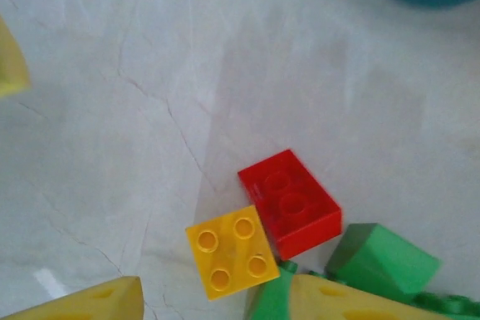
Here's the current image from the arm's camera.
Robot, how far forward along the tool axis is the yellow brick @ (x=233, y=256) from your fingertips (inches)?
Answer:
1.5 inches
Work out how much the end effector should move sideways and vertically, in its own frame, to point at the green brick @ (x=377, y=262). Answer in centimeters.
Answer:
7.2 centimeters to the right, 2.8 centimeters down
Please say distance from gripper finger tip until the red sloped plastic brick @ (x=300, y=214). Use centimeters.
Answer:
6.9 centimeters
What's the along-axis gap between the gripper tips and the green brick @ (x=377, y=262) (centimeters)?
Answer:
4.3 centimeters
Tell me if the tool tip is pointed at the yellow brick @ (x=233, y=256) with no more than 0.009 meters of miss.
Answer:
no
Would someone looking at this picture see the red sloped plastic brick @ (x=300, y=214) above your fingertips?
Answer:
yes
